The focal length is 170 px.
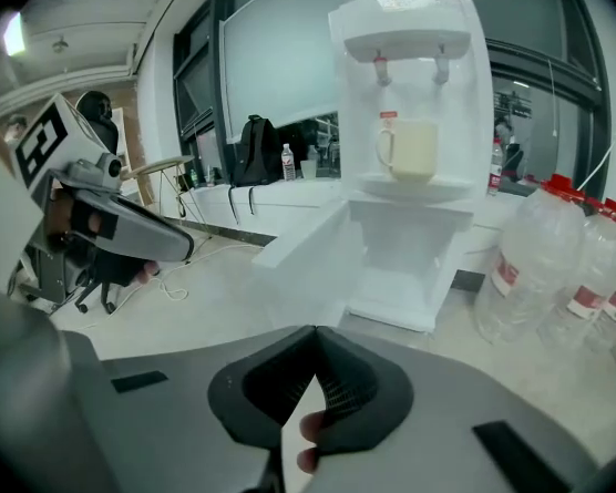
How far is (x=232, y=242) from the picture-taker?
48.71 inches

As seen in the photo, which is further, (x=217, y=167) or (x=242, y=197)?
(x=217, y=167)

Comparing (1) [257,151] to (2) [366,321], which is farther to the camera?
(1) [257,151]

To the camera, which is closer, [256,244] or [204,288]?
[204,288]

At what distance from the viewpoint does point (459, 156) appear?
227mm

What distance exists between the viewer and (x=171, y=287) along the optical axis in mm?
795

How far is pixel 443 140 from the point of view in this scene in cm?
23.1

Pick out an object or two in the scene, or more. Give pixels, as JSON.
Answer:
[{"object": "white water dispenser", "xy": [409, 134]}]

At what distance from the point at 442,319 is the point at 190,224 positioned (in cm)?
222.9

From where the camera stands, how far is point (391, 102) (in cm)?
24.8

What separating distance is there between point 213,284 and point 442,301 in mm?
962

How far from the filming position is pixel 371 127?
291 millimetres

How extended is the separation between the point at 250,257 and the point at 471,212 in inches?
39.94

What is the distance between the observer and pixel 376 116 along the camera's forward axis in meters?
0.276

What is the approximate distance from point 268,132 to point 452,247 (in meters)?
1.138

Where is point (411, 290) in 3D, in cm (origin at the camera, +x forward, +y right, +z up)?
(47.1, 32.9, -14.3)

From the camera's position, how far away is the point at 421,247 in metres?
0.379

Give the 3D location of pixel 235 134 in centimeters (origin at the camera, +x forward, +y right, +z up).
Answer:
(126.1, -64.9, 98.3)
